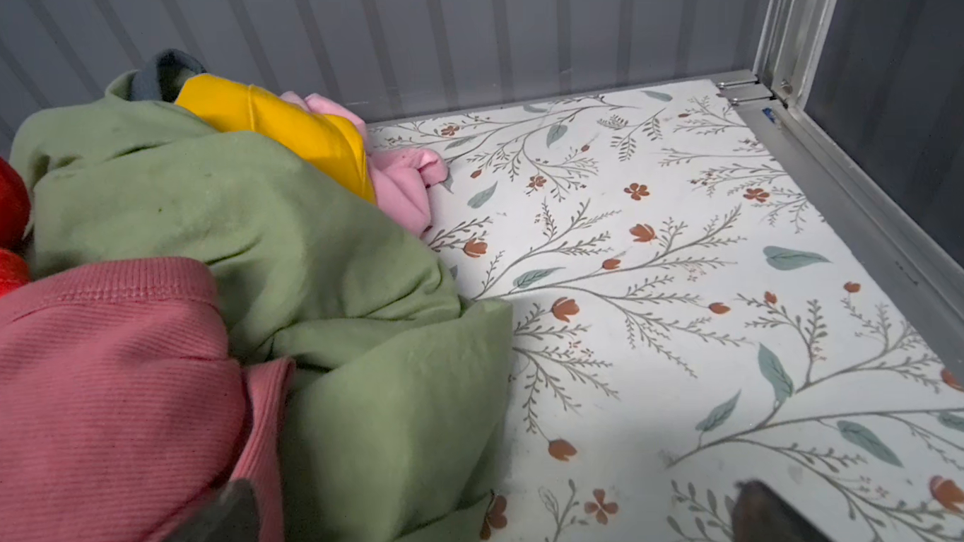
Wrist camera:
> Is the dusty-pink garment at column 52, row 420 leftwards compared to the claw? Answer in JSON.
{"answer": true}
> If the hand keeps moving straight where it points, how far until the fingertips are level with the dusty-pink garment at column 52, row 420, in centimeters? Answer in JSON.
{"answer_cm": 3.1}
